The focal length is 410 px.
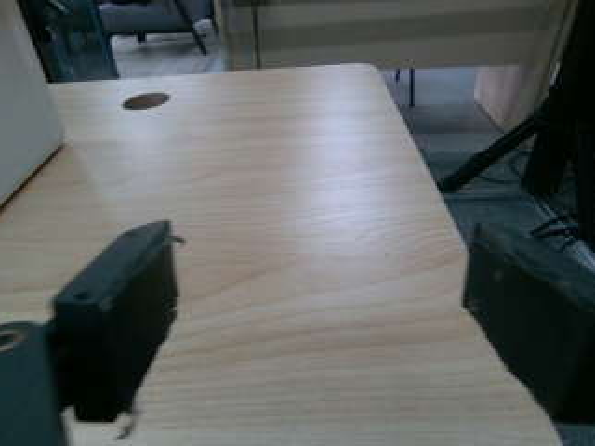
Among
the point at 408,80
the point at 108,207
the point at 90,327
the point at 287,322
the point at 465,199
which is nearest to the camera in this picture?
the point at 90,327

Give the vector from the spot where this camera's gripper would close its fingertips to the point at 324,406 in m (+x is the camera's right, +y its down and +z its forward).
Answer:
(0.004, 0.061, 0.035)

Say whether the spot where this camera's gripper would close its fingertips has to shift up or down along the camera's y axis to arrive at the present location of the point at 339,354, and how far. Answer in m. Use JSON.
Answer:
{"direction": "down", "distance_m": 0.047}

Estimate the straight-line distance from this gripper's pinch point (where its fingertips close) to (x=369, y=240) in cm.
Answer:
11.4

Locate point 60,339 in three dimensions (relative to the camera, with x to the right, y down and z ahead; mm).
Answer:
(-38, 19, 63)

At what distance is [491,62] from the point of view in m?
1.509

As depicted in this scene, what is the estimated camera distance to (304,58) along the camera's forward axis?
57.75 inches

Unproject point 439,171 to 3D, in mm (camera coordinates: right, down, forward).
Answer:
(512, -185, 1471)

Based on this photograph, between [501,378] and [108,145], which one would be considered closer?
[501,378]

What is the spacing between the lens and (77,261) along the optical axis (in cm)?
21.9

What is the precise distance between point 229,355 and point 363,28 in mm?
1472

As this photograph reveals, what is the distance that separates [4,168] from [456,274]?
287 millimetres

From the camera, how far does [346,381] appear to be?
155 mm

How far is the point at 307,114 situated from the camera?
1.205ft

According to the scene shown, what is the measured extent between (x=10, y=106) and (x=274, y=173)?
18.5 centimetres

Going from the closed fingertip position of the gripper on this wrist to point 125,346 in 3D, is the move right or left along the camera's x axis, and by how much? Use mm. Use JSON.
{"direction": "left", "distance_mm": 36}

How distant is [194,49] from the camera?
3058 mm

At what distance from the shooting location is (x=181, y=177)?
287 mm

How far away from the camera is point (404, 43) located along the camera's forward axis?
1451 millimetres

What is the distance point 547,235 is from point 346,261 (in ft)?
3.695

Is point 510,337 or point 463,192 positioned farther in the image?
point 463,192

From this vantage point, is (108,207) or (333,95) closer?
(108,207)

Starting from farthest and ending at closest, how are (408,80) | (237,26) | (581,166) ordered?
(408,80), (237,26), (581,166)

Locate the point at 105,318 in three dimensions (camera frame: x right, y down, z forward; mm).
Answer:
(-30, 15, 62)

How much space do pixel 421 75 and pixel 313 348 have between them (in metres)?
2.436

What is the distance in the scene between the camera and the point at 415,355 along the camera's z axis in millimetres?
163

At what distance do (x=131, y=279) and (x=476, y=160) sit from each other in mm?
1367
